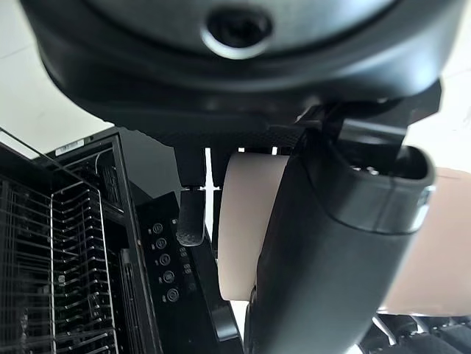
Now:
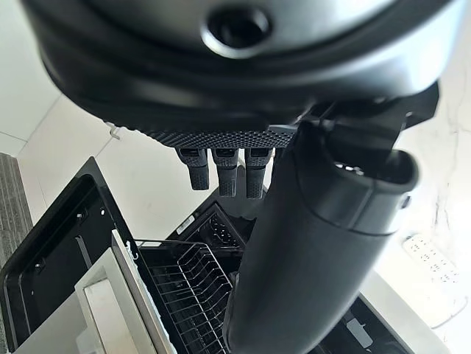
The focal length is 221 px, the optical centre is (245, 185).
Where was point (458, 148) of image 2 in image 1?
hidden
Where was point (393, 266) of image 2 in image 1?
hidden
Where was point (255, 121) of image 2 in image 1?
on the gripper
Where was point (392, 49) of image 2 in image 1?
on the gripper
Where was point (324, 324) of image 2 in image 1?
on the gripper
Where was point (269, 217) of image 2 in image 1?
on the gripper
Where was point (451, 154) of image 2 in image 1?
hidden
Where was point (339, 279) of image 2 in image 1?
on the gripper
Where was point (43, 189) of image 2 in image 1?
out of view
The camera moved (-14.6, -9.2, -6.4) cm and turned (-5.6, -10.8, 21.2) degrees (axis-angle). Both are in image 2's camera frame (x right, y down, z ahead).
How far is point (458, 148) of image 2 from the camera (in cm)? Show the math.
In image 1: hidden, so can't triangulate
Depth by eye ≈ 62.1 cm
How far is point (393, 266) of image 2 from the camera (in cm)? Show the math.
In image 1: hidden, so can't triangulate
Depth by eye ≈ 63.6 cm
